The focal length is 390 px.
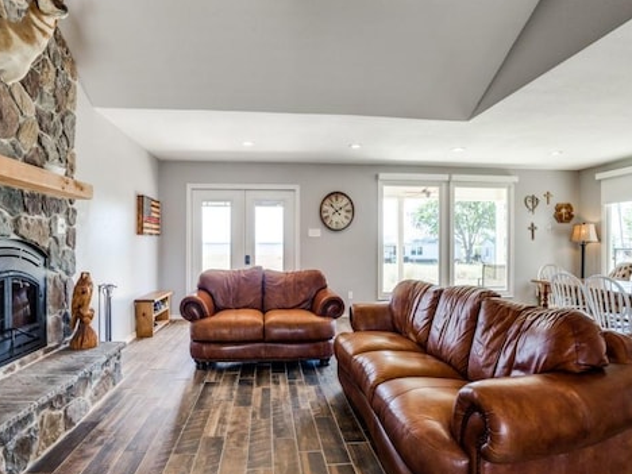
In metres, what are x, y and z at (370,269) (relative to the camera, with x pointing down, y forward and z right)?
(0.54, 6.42, 0.88)

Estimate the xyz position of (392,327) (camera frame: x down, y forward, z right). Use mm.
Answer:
(770, 3293, 637)

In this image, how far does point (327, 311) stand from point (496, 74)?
2.68 metres

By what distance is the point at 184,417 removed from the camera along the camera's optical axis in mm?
2590

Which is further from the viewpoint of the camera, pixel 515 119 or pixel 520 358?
pixel 515 119

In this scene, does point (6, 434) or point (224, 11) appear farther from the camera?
point (224, 11)

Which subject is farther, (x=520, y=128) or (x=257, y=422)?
(x=520, y=128)

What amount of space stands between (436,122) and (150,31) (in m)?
2.85

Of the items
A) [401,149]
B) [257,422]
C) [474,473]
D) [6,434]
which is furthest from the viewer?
[401,149]

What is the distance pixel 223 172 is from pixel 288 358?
351cm

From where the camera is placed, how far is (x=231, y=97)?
12.1ft

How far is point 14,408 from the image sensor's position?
6.23 feet

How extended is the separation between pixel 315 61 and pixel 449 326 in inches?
97.8

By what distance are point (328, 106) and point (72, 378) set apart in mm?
3102

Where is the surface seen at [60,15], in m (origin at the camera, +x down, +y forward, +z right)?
(-1.34, 2.36, -1.56)

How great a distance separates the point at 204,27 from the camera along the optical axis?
319 cm

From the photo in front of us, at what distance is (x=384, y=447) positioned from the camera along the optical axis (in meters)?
1.88

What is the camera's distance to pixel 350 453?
2181mm

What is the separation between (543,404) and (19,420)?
238 cm

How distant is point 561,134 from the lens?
15.6 feet

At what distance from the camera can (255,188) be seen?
6142mm

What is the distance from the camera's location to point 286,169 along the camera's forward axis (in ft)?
20.5

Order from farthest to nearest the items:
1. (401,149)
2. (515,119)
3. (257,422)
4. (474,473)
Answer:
(401,149) → (515,119) → (257,422) → (474,473)
